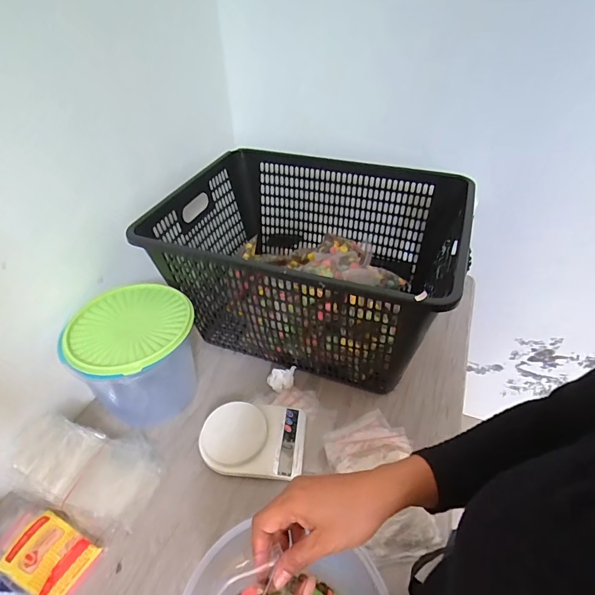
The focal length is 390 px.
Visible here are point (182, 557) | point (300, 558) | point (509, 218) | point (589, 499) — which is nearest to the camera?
point (589, 499)

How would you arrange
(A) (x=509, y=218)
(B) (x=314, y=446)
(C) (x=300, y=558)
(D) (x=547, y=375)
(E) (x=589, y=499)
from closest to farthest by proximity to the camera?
(E) (x=589, y=499), (C) (x=300, y=558), (B) (x=314, y=446), (A) (x=509, y=218), (D) (x=547, y=375)

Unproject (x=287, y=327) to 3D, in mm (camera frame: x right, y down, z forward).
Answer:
(-17, 54, 693)

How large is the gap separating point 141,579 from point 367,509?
1.384 feet

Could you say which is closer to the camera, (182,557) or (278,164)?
(182,557)

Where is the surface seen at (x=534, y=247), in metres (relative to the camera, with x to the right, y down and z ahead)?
(0.548, -0.117, 0.902)

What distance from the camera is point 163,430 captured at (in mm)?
719

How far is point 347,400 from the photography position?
2.519 feet

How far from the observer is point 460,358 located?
2.695ft

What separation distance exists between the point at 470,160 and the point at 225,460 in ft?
2.256

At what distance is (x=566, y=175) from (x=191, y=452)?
2.793 ft

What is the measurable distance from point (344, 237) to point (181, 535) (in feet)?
2.274

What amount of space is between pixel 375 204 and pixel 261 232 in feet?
1.012

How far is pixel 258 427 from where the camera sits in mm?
686

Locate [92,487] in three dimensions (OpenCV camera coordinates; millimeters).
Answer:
(-328, 305, 624)

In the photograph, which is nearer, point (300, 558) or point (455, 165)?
point (300, 558)

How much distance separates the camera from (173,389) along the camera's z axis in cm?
73.5

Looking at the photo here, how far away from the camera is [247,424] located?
0.689 m

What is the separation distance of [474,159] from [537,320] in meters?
0.590

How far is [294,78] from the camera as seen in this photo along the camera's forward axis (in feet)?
3.078

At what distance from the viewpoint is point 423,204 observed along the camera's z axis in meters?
0.860

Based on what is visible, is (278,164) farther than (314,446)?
Yes

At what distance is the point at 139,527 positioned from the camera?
0.600 meters
